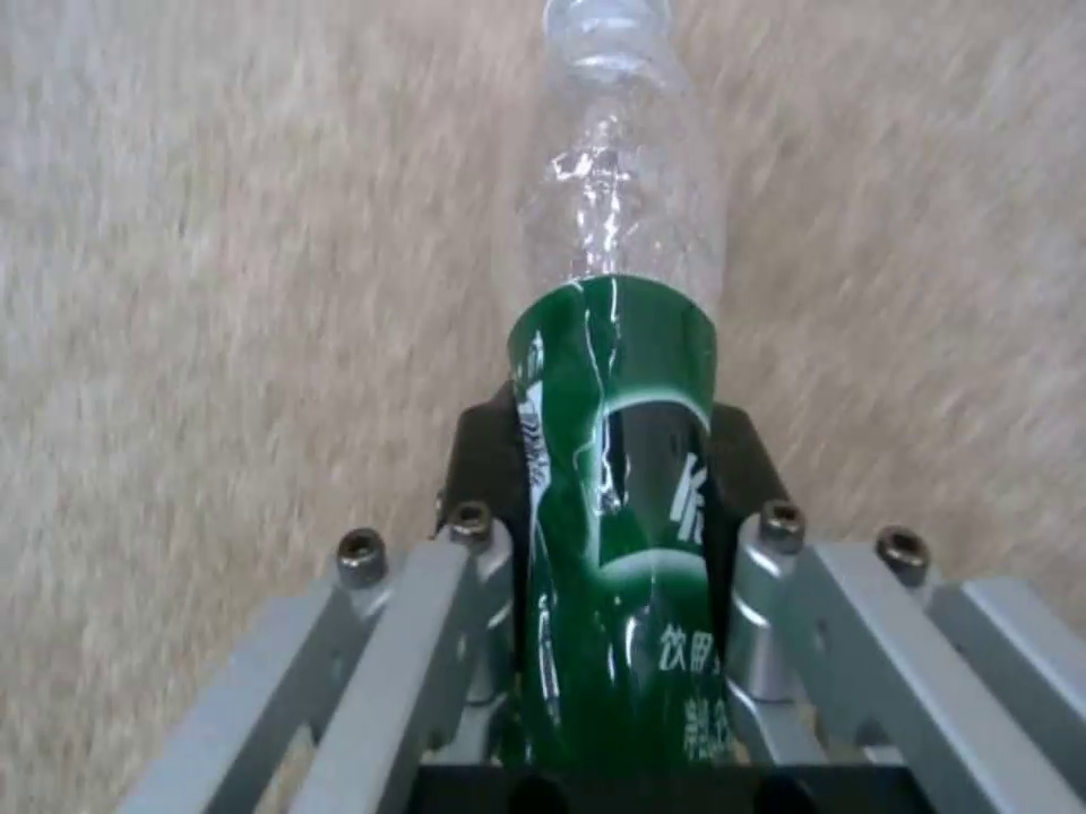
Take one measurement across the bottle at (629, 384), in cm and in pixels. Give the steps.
Actual size ≈ 3.9 cm
Endpoints: (514, 386), (713, 384)
Size in the image = √((713 − 514)² + (386 − 384)²) = 199 px
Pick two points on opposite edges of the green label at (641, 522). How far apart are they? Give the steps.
Actual size ≈ 3.1 cm
Endpoints: (531, 526), (705, 520)
Size in the image = √((705 − 531)² + (526 − 520)²) = 174 px
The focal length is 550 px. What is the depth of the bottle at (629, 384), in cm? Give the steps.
Distance = focal length × actual size / size in the image = 550 × 3.9 / 199 = 10.8 cm
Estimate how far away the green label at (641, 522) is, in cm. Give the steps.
Distance = focal length × actual size / size in the image = 550 × 3.1 / 174 = 9.8 cm
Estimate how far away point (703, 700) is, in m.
0.089
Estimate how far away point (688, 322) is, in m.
0.108
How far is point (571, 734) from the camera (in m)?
0.087
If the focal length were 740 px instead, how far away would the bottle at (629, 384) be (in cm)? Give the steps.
Distance = focal length × actual size / size in the image = 740 × 3.9 / 199 = 14.5 cm
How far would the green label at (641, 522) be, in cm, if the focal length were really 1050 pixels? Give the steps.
Distance = focal length × actual size / size in the image = 1050 × 3.1 / 174 = 18.7 cm
